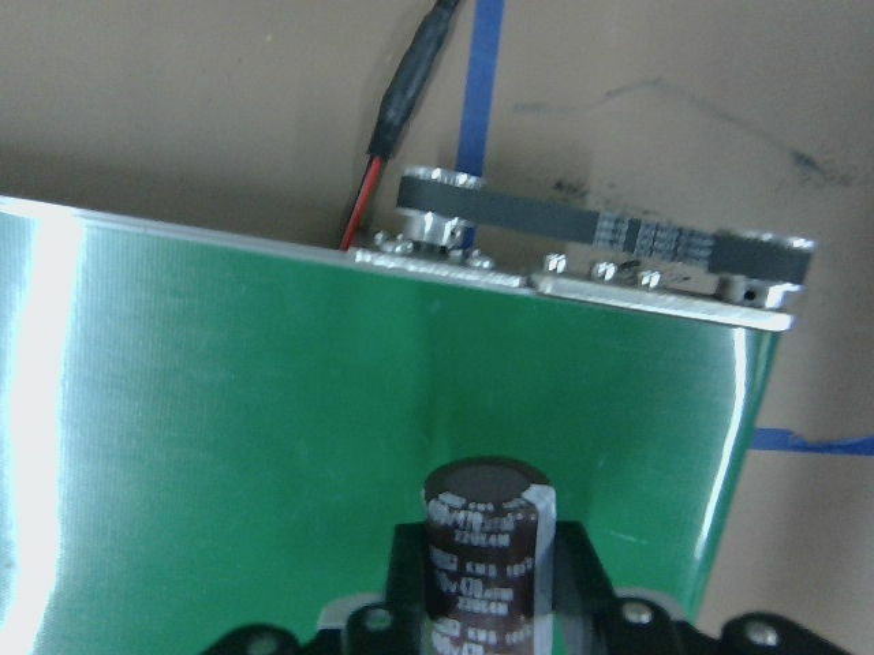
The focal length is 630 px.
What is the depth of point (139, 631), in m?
0.179
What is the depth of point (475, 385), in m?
0.176
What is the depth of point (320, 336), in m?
0.168
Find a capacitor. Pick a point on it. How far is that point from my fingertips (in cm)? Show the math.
Where the fingertips would meet: pixel (488, 560), depth ≈ 16.0 cm
Capacitor: pixel (489, 505), depth ≈ 13.3 cm
Forward = object depth - fingertip depth = 13.3 - 16.0 = -2.7 cm
Right of the fingertips ≈ -0.2 cm
Down from the fingertips ≈ -2.2 cm
Total distance = √(forward² + right² + down²) = √((-2.7)² + (-0.2)² + (-2.2)²) = 3.5 cm
